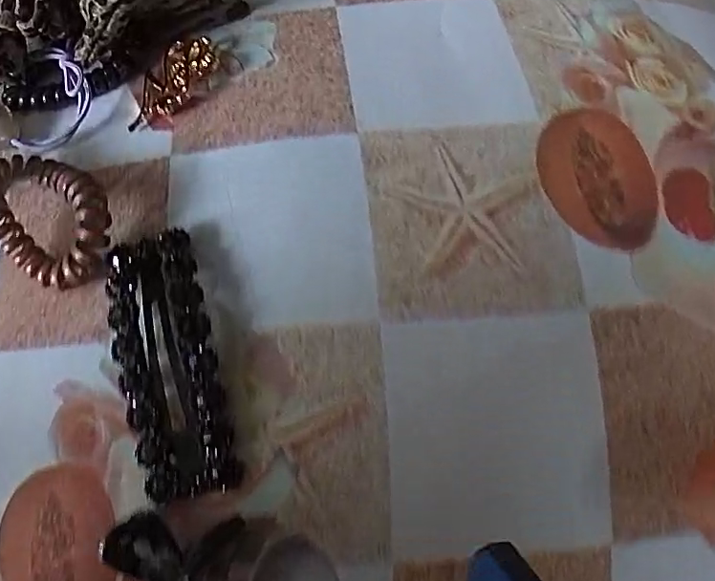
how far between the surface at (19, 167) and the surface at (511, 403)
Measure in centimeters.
17.6 centimeters
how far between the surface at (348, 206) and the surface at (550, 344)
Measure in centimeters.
7.2 centimeters
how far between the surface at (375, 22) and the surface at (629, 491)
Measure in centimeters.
18.1 centimeters
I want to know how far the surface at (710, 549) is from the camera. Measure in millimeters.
137 millimeters
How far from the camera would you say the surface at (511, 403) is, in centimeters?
15.7 centimeters
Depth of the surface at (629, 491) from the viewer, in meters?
0.146 meters
